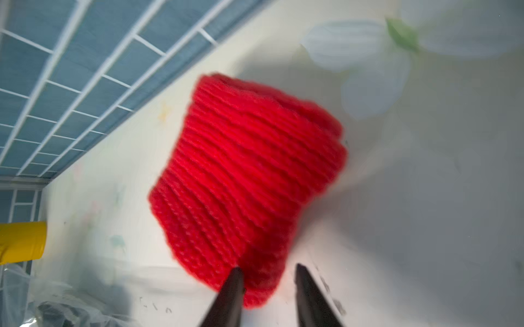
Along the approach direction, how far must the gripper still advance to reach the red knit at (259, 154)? Roughly 3.1 cm ahead of the tips.
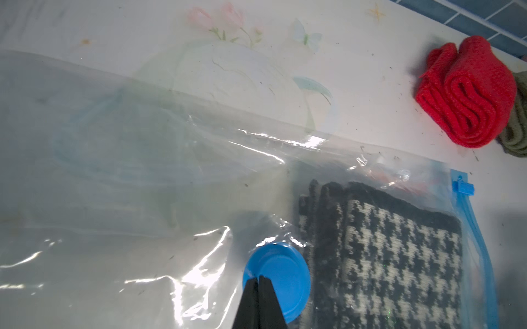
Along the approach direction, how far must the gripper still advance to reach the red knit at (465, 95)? Roughly 19.1 cm ahead of the tips.
